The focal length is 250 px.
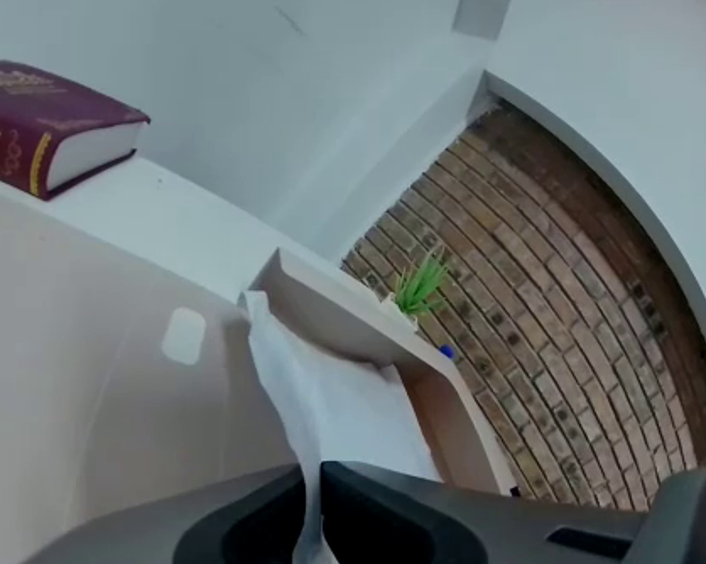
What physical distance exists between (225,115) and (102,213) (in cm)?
46.4

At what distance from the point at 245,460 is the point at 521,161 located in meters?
0.95

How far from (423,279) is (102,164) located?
342mm

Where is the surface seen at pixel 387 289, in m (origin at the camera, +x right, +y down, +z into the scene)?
(0.115, 0.024, 0.856)

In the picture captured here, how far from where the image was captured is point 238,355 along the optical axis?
132 millimetres

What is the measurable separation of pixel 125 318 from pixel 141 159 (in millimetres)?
231

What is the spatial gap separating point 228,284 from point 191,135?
472 millimetres

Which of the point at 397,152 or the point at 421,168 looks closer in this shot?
the point at 397,152

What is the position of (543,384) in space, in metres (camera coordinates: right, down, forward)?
(0.567, 0.266, 0.633)

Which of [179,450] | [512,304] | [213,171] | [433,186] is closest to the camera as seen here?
[179,450]

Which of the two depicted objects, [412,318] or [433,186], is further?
[433,186]

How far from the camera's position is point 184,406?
0.09 metres

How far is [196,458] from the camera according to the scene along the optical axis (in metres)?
0.07

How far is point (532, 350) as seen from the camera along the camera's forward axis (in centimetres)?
65.9

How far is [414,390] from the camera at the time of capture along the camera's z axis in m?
0.22

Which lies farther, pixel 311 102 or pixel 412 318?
pixel 311 102

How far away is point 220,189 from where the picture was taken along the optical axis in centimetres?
58.7

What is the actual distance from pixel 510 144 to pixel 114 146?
37.00 inches

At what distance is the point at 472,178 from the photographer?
772 millimetres

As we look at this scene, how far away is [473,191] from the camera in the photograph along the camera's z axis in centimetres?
76.9

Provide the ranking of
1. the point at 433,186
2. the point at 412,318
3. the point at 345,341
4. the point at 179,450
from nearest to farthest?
the point at 179,450 → the point at 345,341 → the point at 412,318 → the point at 433,186

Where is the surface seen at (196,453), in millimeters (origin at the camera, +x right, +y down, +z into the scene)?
(-62, 67, 75)

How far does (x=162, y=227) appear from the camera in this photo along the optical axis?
0.547 feet
